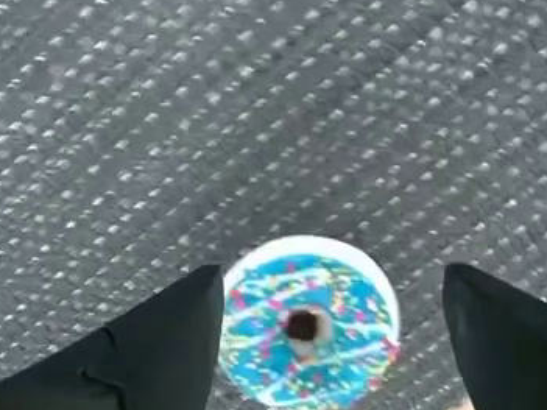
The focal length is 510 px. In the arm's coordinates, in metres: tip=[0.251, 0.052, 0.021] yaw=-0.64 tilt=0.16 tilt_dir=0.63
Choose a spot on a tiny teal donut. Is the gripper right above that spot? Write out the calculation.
Tiny teal donut: at (304, 281)
Going straight down, the gripper lands at: (331, 270)
Error right in the picture ≈ -0.007 m
Error up in the picture ≈ -0.003 m
Picture right, in the arm's axes = (cos(yaw), sin(yaw)) = (cos(-0.64), sin(-0.64)) = (0.802, -0.597)
Picture up, in the arm's axes = (-sin(yaw), cos(yaw)) = (0.597, 0.802)
Move = error right · picture right + error up · picture up = -0.007 · (0.802, -0.597) + (-0.003) · (0.597, 0.802) = (-0.007, 0.002) m
Target = tip + move = (0.251, 0.052) + (-0.007, 0.002) = (0.244, 0.054) m
Distance to move = √((-0.007)² + 0.002²) = 0.007 m
Lined up (within 0.02 m)? 0.007 < 0.02, so yes
